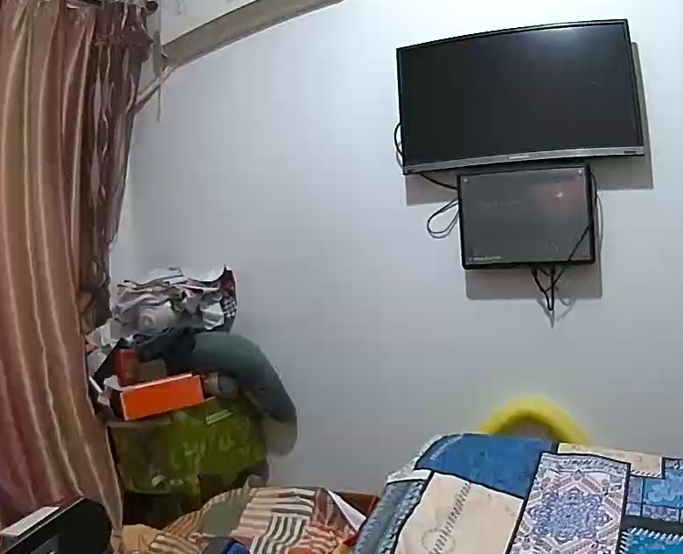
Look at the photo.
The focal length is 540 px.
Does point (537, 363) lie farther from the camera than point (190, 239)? no
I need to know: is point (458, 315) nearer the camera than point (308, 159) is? yes
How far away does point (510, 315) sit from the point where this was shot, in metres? 1.59
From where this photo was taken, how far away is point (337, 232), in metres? 1.88
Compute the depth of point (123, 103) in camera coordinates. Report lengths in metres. 2.28
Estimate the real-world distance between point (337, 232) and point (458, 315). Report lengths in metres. 0.51
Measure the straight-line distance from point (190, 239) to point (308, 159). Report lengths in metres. 0.63
